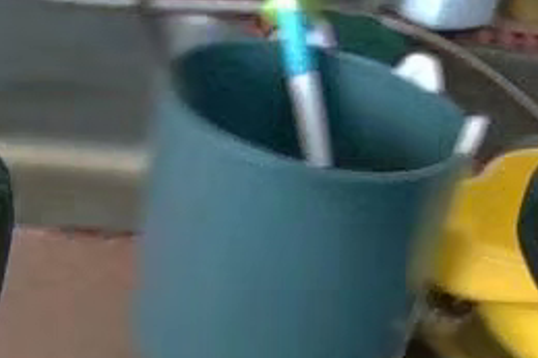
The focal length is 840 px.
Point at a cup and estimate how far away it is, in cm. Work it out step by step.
Pixel: (278, 251)
Edges: (149, 178), (419, 271)
Apparent span = sqrt((419 - 149)^2 + (271 - 178)^2) = 286 px
Actual span: about 7.1 cm
Depth = focal length * actual span / apparent span = 840 * 7.1 / 286 = 20.9 cm
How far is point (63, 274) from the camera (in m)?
0.284
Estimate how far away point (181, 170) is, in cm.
20.4
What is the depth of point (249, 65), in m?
0.244
